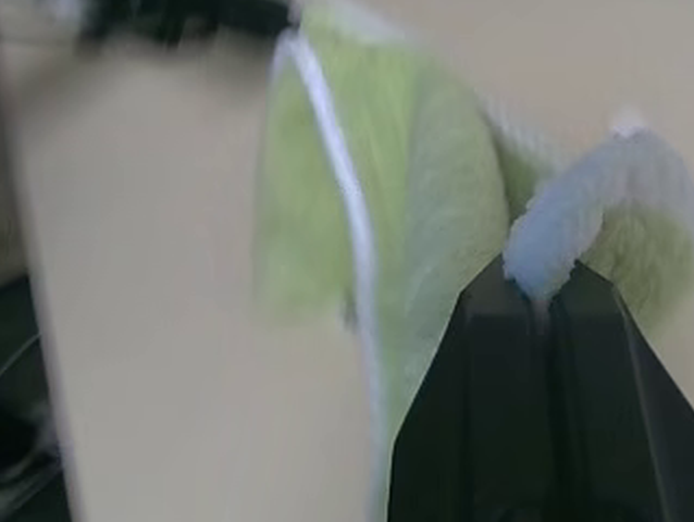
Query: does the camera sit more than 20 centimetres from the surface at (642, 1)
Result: yep
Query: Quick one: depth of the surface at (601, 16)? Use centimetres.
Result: approx. 51.7 centimetres
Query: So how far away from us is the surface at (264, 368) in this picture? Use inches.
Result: approx. 17.6 inches
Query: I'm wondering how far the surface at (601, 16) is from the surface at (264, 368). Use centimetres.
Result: approx. 29.7 centimetres
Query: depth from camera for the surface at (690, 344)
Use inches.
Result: approx. 15.2 inches
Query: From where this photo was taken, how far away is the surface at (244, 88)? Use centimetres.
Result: approx. 56.3 centimetres
